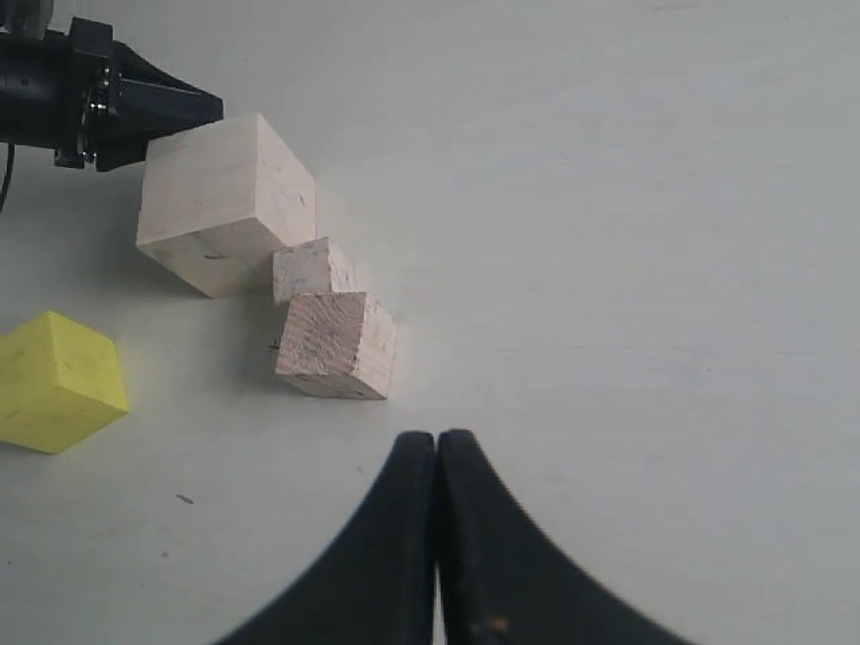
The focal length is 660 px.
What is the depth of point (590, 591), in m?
0.070
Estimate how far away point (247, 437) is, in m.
0.413
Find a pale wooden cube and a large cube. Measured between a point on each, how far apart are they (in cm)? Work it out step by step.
Pale wooden cube: at (229, 194), depth ≈ 38.7 cm
Large cube: at (61, 375), depth ≈ 40.2 cm
Gap in the image plane ≈ 15.0 cm
Depth gap = 40.2 - 38.7 = 1.5 cm
Distance = sqrt(gap in the image plane^2 + depth gap^2) = sqrt(15.0^2 + 1.5^2) = 15.1 cm
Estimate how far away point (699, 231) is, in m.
0.377
